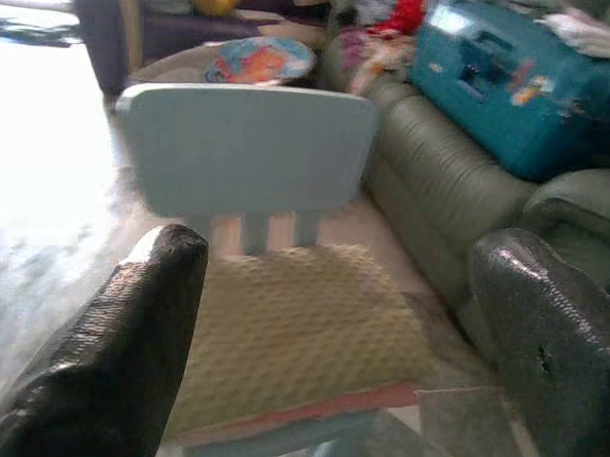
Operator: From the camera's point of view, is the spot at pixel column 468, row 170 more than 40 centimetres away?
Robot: Yes
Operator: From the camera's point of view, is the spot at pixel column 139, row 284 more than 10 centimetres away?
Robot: No
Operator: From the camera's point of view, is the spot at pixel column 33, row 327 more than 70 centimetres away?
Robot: Yes
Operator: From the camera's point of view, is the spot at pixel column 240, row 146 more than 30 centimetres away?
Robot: Yes
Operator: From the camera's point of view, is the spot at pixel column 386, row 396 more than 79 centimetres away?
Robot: No
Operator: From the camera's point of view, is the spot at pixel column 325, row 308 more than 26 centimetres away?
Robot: Yes
